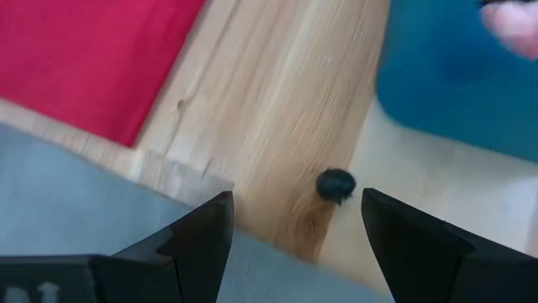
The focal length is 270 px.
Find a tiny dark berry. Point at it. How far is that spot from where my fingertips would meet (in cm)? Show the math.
Where the fingertips would meet: pixel (297, 201), depth ≈ 11.0 cm
Tiny dark berry: pixel (336, 184), depth ≈ 11.5 cm
Forward = object depth - fingertip depth = 11.5 - 11.0 = 0.5 cm
Right of the fingertips ≈ 1.7 cm
Down from the fingertips ≈ -0.6 cm
Distance = sqrt(forward^2 + right^2 + down^2) = sqrt(0.5^2 + 1.7^2 + (-0.6)^2) = 1.9 cm
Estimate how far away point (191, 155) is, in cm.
11.9
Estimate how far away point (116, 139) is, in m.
0.113
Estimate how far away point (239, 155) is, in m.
0.121
